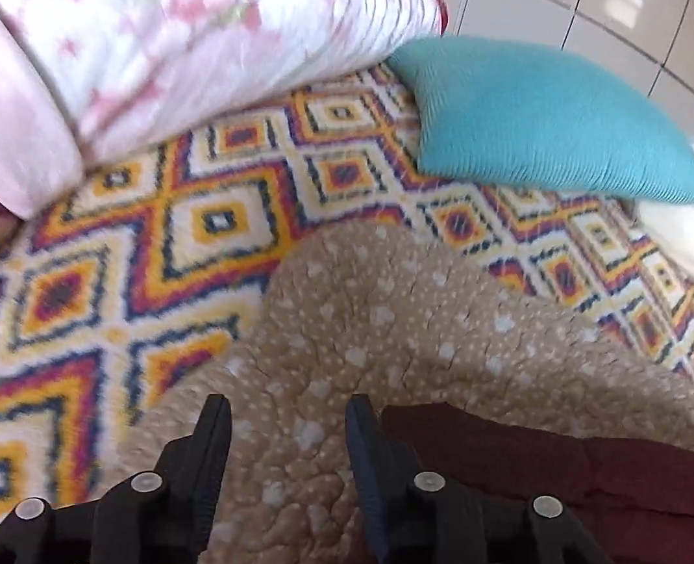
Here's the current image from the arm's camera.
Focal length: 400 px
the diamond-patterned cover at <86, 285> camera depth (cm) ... 24
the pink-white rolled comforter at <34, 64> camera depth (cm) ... 18
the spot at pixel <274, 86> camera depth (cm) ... 41
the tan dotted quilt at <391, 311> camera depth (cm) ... 28
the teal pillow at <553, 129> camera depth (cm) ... 36
